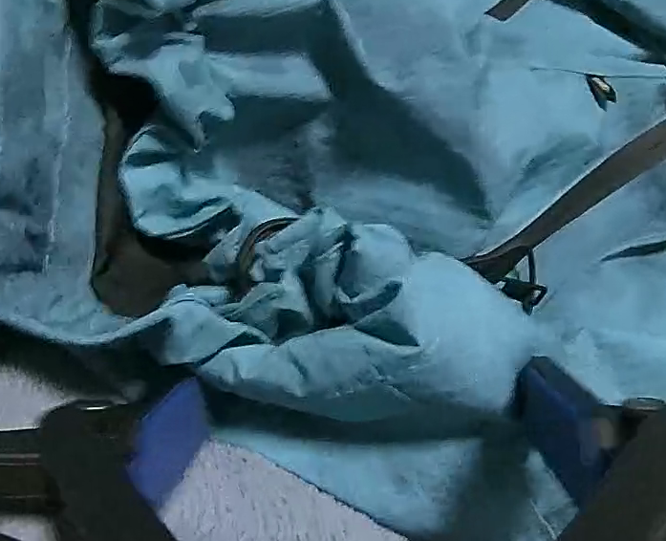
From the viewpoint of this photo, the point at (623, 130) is 29 cm away.
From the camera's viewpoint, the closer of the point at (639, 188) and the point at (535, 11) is the point at (639, 188).
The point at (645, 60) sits 32 cm from the camera.
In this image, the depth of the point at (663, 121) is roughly 30 cm.
